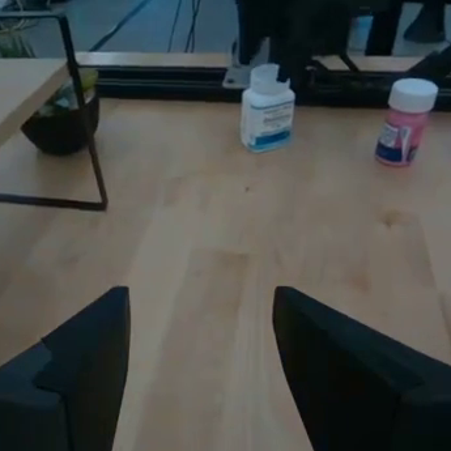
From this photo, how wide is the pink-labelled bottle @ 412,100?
Approximately 3.5 cm.
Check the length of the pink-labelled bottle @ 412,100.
Looks like 8.4 cm.
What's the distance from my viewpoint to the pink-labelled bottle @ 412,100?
It's about 38.6 cm away.
